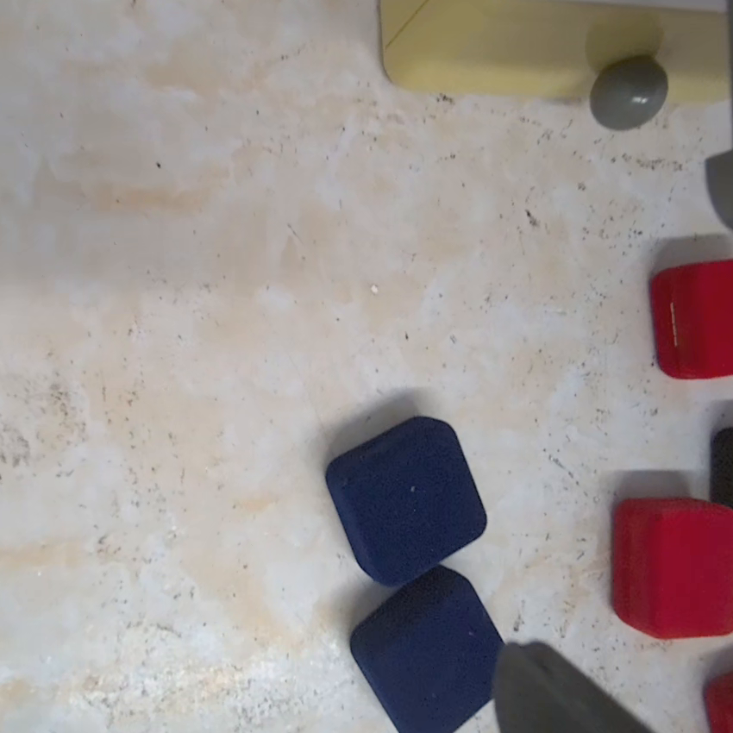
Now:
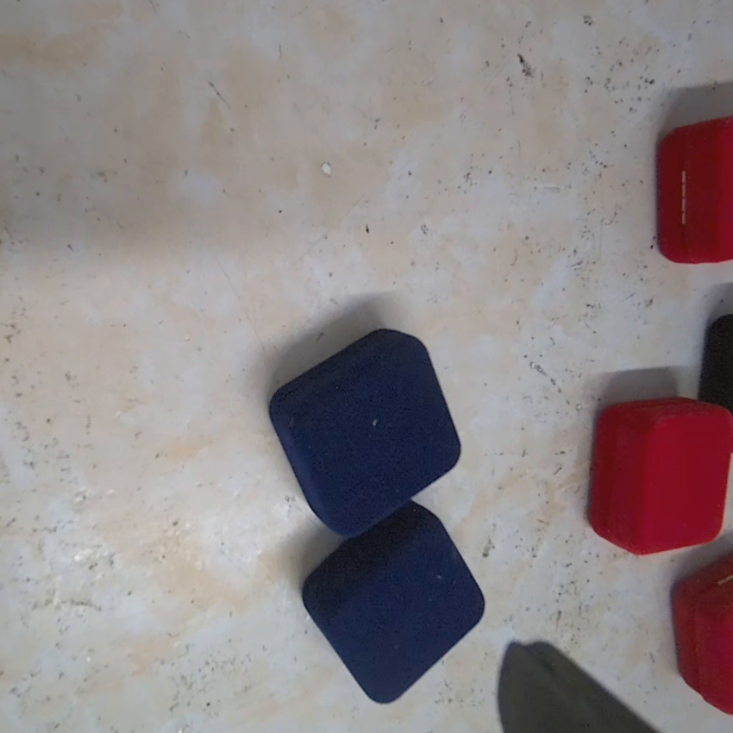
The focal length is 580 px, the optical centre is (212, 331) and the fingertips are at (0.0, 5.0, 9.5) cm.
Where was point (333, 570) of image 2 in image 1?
[377, 621]
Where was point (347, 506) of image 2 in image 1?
[389, 559]
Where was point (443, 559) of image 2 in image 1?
[474, 618]
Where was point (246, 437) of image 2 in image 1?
[306, 498]
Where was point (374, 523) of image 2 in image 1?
[413, 577]
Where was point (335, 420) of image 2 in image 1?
[379, 483]
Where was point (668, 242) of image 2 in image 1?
[665, 361]
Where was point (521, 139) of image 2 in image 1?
[531, 273]
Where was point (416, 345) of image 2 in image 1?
[448, 430]
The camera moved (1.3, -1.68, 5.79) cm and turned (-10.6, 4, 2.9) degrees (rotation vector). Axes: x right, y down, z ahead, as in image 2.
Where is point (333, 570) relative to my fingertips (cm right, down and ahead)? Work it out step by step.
In image 1: (377, 621)
Lens distortion: small
With the camera's turn undone = (377, 621) rotated by (10.6, -4, -2.9) degrees = (335, 487)
Disparity in y = 487 - 570 = -83 px
Pixels from centre = 487 - 331 = 156 px
Depth = (focal length * move down - pixels from centre * move ahead) / disparity = (580 * (-1.68) - 156 * 5.79) / (-83) = (-974.4 - 903.24) / (-83) = -1877.64 / (-83) = 22.6 cm
Right of the camera: about 4.7 cm
Down from the camera: about 8.7 cm
Offset = (right, down, depth) - fingertips = (4.7, 8.7, 22.6) - (0.0, 5.0, 9.5) = (4.7, 3.7, 13.1) cm
Between the fingers? no
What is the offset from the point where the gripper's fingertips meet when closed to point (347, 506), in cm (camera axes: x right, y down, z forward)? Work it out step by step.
In image 1: (389, 559)
Lens distortion: small
With the camera's turn undone = (389, 559) rotated by (10.6, -4, -2.9) degrees = (346, 432)
Disparity in y = 432 - 506 = -74 px
Pixels from centre = 432 - 331 = 101 px
Depth = (focal length * move down - pixels from centre * move ahead) / disparity = (580 * (-1.68) - 101 * 5.79) / (-74) = (-974.4 - 584.79) / (-74) = -1559.19 / (-74) = 21.1 cm
Right of the camera: about 4.9 cm
Down from the camera: about 5.9 cm
Offset = (right, down, depth) - fingertips = (4.9, 5.9, 21.1) - (0.0, 5.0, 9.5) = (4.9, 0.9, 11.6) cm
Between the fingers? no
